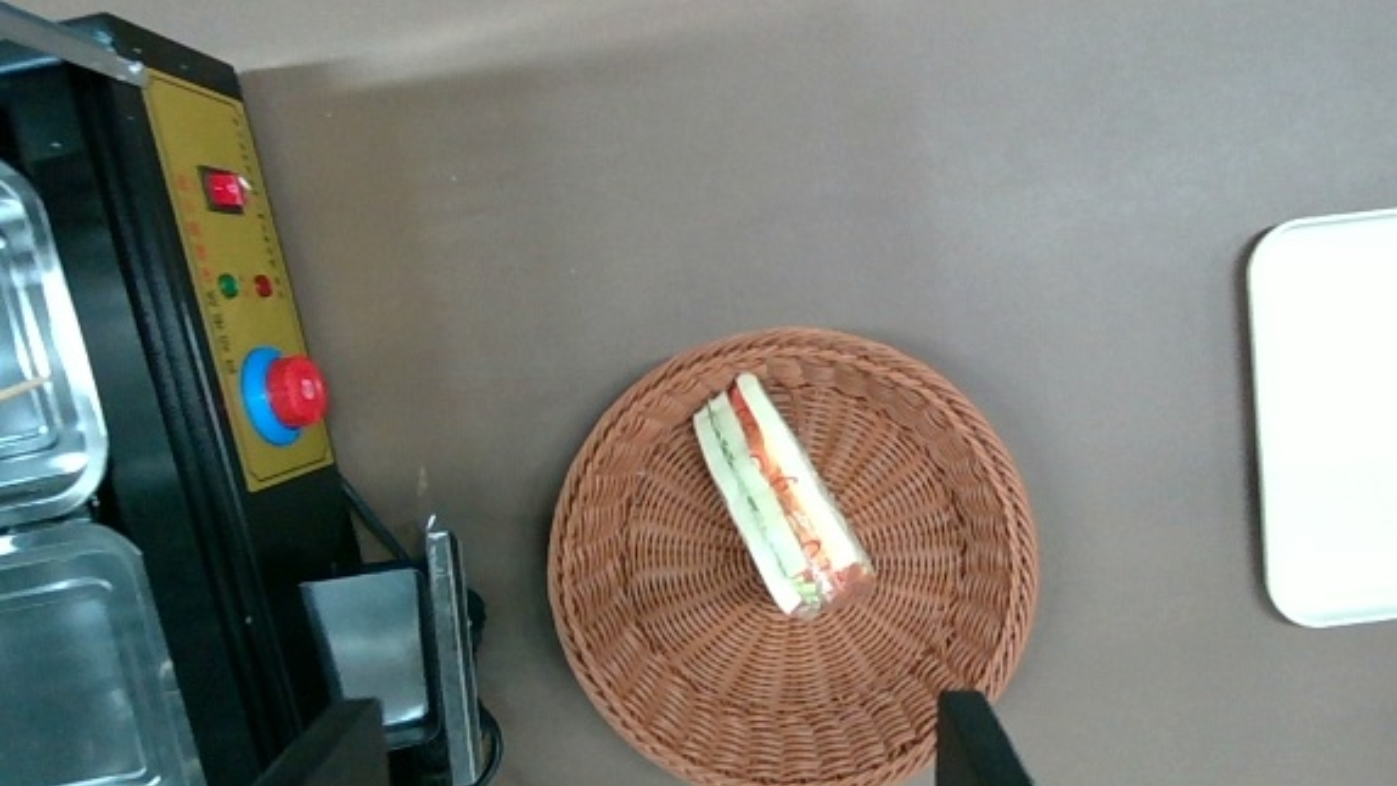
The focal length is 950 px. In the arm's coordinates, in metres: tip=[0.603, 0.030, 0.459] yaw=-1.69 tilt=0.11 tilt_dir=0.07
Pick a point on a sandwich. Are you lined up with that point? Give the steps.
Sandwich: pixel (780, 492)
Going straight down, the gripper lands at: (775, 447)
Error right in the image ~ 0.003 m
Error up in the image ~ -0.023 m
Image right, in the arm's axes = (cos(yaw), sin(yaw)) = (cos(-1.69), sin(-1.69)) = (-0.119, -0.993)
Image up, in the arm's axes = (-sin(yaw), cos(yaw)) = (0.993, -0.119)
Move = error right * image right + error up * image up = 0.003 * (-0.119, -0.993) + (-0.023) * (0.993, -0.119) = (-0.023, 0.000) m
Target = tip + move = (0.603, 0.030) + (-0.023, 0.000) = (0.580, 0.030) m
Distance to move = sqrt((-0.023)**2 + 0.000**2) = 0.023 m
Lined up (within 0.02 m)? 0.023 >= 0.02, so no
